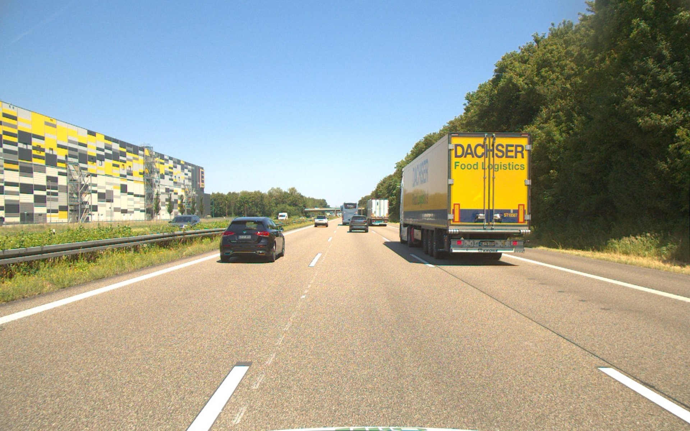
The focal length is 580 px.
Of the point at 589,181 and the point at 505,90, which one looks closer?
the point at 589,181

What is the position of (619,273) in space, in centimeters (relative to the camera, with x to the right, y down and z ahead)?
(727, 159, 1571)

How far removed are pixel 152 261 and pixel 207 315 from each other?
1010cm

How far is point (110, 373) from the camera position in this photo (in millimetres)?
5653

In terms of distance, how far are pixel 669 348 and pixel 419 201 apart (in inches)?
726

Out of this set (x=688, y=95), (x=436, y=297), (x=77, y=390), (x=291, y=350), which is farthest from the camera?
(x=688, y=95)

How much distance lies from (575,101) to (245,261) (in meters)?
30.2

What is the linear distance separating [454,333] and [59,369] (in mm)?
4588

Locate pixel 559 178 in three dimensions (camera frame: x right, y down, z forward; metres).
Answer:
(13.85, -2.12, 38.52)

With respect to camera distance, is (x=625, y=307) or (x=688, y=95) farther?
(x=688, y=95)

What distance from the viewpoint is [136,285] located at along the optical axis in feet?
41.4

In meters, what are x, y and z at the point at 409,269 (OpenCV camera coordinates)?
(1.69, 1.57, 16.64)

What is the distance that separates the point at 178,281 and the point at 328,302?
4.75 m

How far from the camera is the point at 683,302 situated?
10.5 m

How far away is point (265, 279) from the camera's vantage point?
13947mm

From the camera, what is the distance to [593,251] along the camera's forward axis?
82.8 ft

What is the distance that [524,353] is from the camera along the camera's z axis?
6.55 m

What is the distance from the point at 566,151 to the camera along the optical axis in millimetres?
34891

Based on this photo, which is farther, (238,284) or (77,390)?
(238,284)

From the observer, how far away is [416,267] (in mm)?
17408

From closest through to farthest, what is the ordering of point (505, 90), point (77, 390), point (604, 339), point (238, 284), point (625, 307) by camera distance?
point (77, 390) < point (604, 339) < point (625, 307) < point (238, 284) < point (505, 90)

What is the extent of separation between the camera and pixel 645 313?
9193mm

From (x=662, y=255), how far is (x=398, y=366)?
19215mm
